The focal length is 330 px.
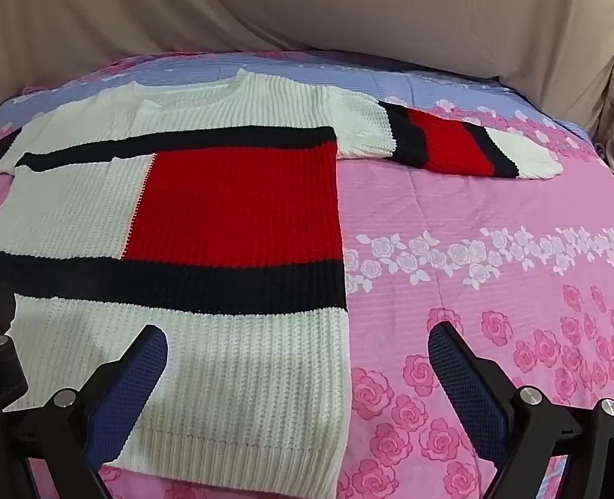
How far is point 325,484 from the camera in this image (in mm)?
179

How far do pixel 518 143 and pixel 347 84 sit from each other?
0.33 meters

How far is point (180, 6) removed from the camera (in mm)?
506

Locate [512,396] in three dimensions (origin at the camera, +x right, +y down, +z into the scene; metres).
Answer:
(0.051, 0.037, 0.065)

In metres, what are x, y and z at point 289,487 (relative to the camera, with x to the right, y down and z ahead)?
(-0.011, 0.162, 0.182)

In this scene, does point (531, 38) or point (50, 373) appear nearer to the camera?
point (50, 373)

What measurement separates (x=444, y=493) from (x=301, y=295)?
0.21m

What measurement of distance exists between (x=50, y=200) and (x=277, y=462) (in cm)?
37.6

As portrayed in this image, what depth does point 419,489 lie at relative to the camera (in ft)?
0.62

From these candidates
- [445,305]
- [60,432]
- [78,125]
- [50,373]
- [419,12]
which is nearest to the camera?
[60,432]

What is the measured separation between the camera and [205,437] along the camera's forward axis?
0.20 m

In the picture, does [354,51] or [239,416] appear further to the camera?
[354,51]

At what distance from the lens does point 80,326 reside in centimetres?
22.7

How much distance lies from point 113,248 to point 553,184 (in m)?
0.62

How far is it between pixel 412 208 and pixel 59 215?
40.8cm

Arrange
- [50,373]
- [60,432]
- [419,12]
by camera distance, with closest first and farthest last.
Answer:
[60,432] → [50,373] → [419,12]

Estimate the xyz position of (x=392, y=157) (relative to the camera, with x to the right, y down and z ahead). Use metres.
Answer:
(0.111, -0.118, 0.403)

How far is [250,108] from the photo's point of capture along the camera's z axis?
44.5 centimetres

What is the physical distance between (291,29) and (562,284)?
2.176 ft

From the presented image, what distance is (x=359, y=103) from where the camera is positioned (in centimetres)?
47.5

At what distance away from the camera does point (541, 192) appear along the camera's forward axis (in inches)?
16.10

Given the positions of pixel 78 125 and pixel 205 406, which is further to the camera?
pixel 78 125

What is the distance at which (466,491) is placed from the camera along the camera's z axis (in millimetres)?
185
